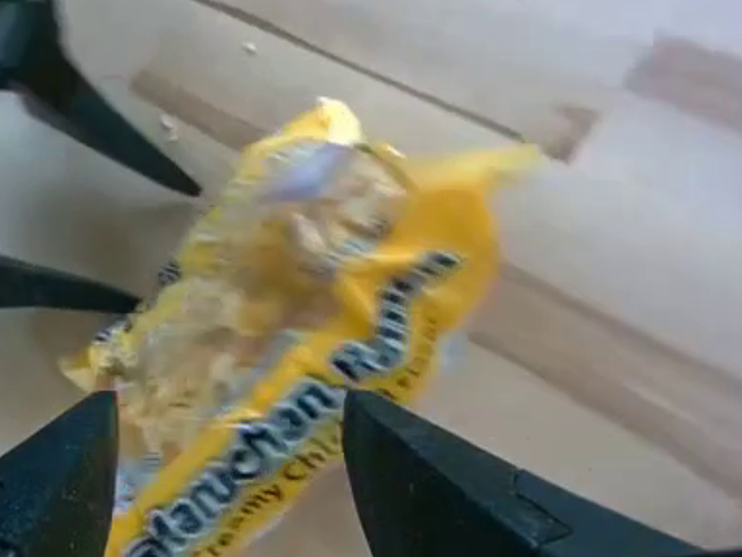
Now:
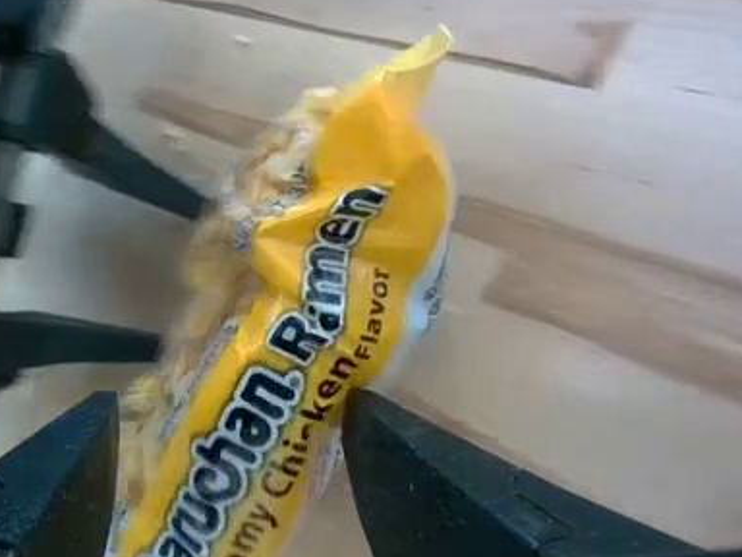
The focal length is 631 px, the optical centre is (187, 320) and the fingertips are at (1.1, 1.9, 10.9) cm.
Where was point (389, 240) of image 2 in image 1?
[444, 296]
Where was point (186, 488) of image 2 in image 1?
[218, 463]
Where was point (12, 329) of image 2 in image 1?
out of view
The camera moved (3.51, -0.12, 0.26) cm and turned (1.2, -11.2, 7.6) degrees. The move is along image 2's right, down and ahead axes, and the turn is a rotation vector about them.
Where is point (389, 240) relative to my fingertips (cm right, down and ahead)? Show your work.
Match in image 1: (444, 296)
Lens distortion: small
Corrected for the turn = (444, 296) rotated by (-1.2, 11.2, -7.6) degrees = (596, 261)
Parallax in x = 596 - 389 = 207 px
Pixels from centre = 596 - 187 = 409 px
Depth = (focal length × move right - pixels from centre × move ahead) / parallax = (631 × 3.51 - 409 × 0.26) / 207 = (2214.81 - 106.34) / 207 = 2108.47 / 207 = 10.2 cm
Right of the camera = (x - centre x) × depth / focal length = (389 - 187) × 10.2 / 631 = 3.3 cm
Down from the camera = (y - centre y) × depth / focal length = (240 - 320) × 10.2 / 631 = -1.3 cm
Offset = (right, down, depth) - fingertips = (3.3, -1.3, 10.2) - (1.1, 1.9, 10.9) = (2.2, -3.2, -0.7) cm
Is that point where the fingertips would close? no
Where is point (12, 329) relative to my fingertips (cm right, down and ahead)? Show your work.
Match in image 1: out of view, so can't triangulate
Estimated depth ≈ 20.0 cm
Right of the camera = (x - centre x) × depth / focal length = (12 - 187) × 20.0 / 631 = -5.5 cm
Down from the camera = (y - centre y) × depth / focal length = (329 - 320) × 20.0 / 631 = 0.3 cm
Offset = (right, down, depth) - fingertips = (-5.5, 0.3, 20.0) - (1.1, 1.9, 10.9) = (-6.6, -1.6, 9.1) cm
Is that point where the fingertips would close? no
